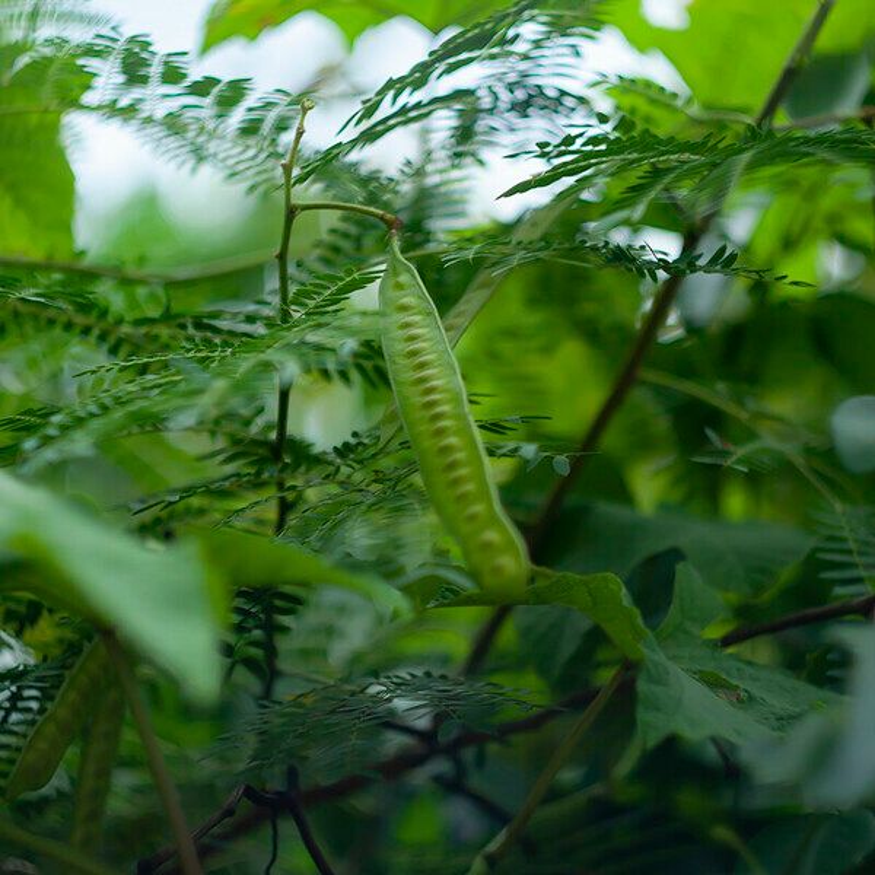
### i need the depth for the broad green leaf seen at (675,530)
[A] 0.76 meters
[B] 1.50 meters
[C] 0.38 meters
A

### Guess how far the thin branch seen at (285,387) is from the lens.
[A] 0.95 meters
[B] 0.55 meters
[C] 0.32 meters
[D] 0.19 meters
B

### How much distance separates the camera from the seed pod seen at (446,430)?
[A] 0.93 meters
[B] 0.53 meters
[C] 0.30 meters
B

### Estimate the true distance between the thin branch seen at (285,387) and the seed pod seen at (446,430).
[A] 0.06 meters
[B] 0.03 meters
[C] 0.01 meters
[D] 0.02 meters
A

